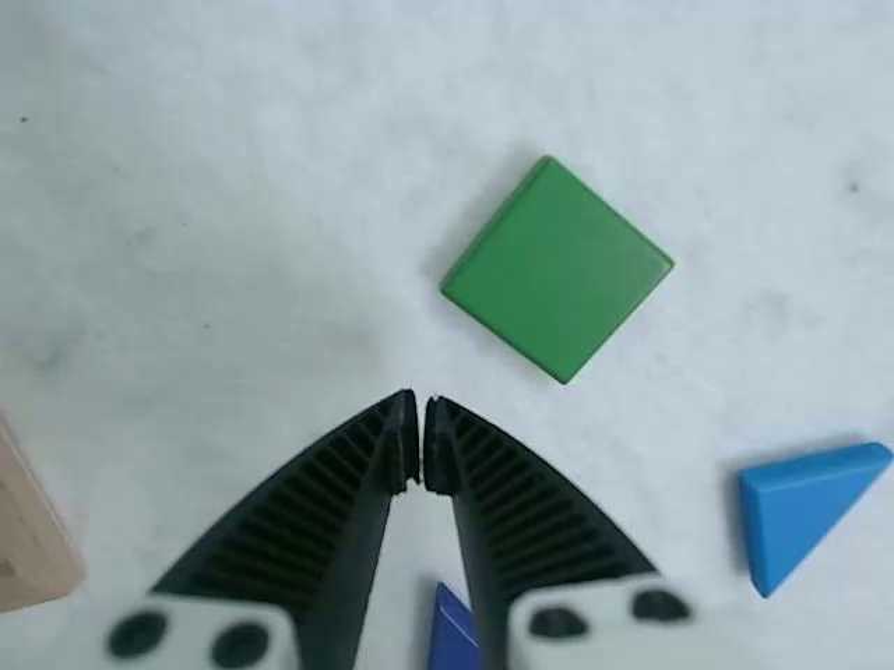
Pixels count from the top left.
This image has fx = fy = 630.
2.2 cm wide hole, the green square pass or not
(Y/N)
N.
The green square at (558, 270) and the light blue triangle at (803, 510): distance in cm?
About 8.7 cm.
What distance is the green square from the camera at in cm?
Around 13.6 cm.
How far does the light blue triangle lie from the point of view of this shot in cm?
The depth is 15.5 cm.
